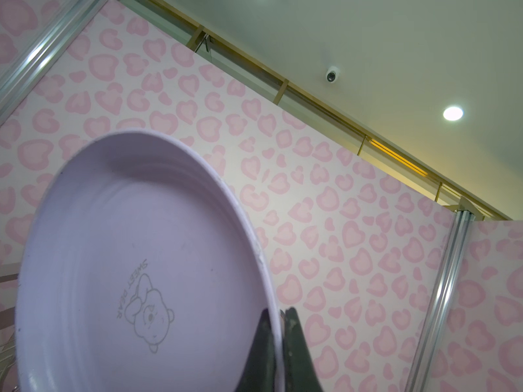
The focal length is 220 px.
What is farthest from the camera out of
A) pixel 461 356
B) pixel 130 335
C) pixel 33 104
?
pixel 33 104

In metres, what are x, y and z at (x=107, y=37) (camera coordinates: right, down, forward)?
(-0.410, -0.397, 0.620)

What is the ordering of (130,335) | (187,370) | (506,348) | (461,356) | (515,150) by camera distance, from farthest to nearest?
(515,150), (461,356), (506,348), (130,335), (187,370)

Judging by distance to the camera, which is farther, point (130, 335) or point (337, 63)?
point (337, 63)

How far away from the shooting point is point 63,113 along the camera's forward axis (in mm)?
578

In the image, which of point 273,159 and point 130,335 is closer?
point 130,335

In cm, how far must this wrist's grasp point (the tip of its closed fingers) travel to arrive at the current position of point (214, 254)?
4.6

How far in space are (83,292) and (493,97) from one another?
2.12 metres

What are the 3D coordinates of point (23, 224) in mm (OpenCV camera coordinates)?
(-532, 61, 532)

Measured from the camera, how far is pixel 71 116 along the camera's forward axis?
0.58m

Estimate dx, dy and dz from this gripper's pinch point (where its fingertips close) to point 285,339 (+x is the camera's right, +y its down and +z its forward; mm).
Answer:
(3, -6, -21)

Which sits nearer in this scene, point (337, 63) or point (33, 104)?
point (33, 104)

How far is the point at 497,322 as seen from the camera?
474 mm

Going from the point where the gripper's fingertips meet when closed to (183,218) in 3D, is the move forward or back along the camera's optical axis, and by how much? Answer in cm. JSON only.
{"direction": "forward", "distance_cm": 3.9}

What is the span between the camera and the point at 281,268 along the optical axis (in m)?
0.59

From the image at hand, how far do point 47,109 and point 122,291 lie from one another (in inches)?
25.73

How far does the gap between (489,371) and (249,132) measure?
78.3cm

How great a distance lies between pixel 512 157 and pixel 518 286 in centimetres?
184.2

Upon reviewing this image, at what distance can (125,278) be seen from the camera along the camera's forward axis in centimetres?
15.1

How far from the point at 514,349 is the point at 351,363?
1.142ft

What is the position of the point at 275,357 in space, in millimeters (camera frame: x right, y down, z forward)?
(5, 47, 68)

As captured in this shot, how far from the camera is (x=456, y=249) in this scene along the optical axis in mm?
612

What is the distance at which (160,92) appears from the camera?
62.3 cm

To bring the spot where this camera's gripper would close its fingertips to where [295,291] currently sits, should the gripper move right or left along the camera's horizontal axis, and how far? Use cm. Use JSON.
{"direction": "right", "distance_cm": 8.7}

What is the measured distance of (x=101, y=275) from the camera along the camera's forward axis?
160 mm

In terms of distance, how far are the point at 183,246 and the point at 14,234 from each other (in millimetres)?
640

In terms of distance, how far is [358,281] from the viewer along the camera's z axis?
0.60m
